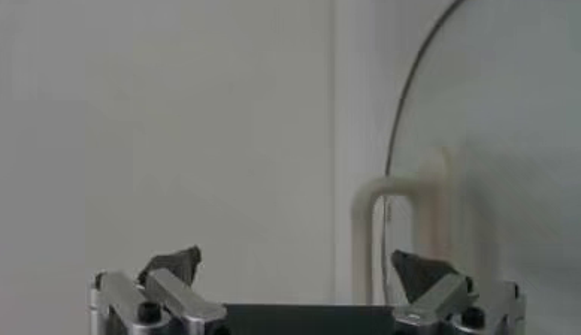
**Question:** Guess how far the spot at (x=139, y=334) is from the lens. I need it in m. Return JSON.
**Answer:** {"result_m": 0.145}

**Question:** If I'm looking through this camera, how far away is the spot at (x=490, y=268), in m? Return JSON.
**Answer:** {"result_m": 0.249}

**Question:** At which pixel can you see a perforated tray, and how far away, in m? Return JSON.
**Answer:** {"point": null, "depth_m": null}

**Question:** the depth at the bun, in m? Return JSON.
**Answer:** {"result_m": null}

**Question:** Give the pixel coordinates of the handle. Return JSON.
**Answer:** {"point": [396, 213]}

